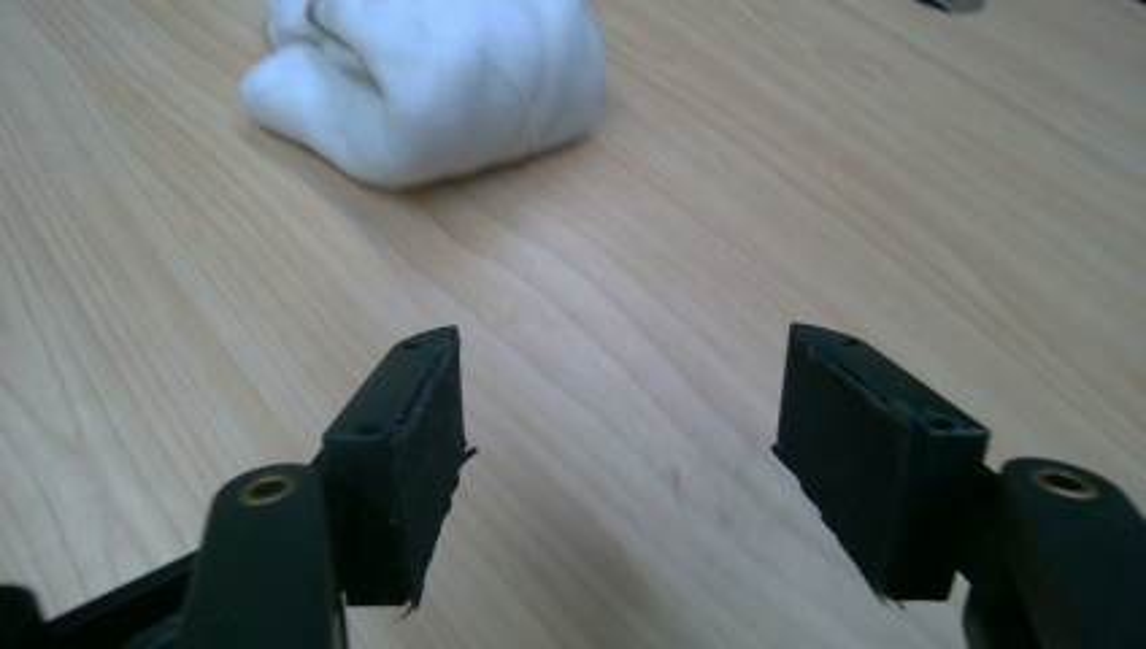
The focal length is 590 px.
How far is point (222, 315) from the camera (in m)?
0.16
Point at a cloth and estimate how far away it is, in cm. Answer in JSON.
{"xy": [428, 87], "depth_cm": 16.7}
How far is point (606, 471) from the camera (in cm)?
15.1
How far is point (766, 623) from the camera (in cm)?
13.7
